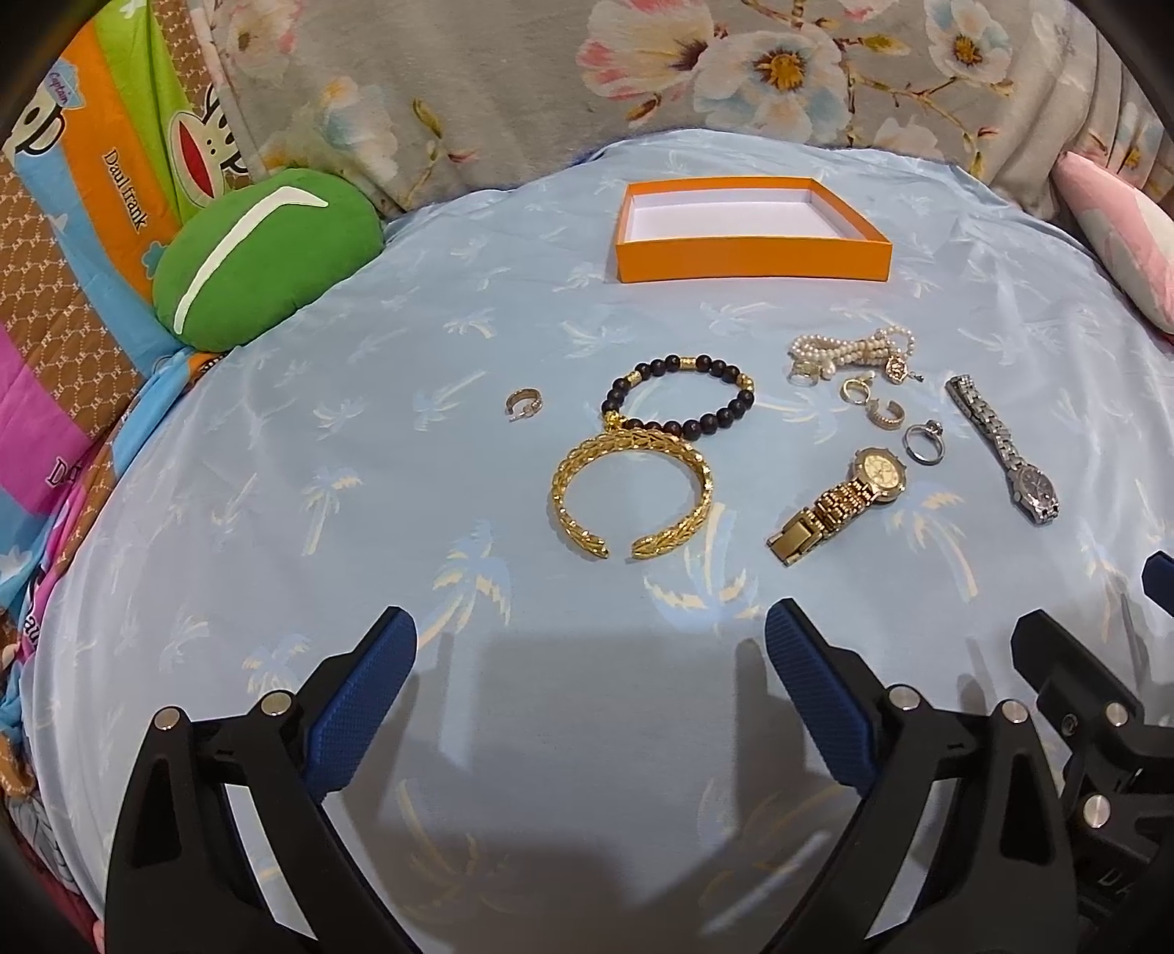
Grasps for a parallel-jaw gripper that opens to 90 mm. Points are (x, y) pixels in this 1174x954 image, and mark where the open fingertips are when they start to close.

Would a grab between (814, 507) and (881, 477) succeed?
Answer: No

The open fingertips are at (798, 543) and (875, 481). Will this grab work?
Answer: No

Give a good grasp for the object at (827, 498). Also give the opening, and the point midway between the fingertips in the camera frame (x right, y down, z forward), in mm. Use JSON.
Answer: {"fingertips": [[823, 462], [879, 523]], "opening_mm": 34, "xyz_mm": [97, 6, 147]}

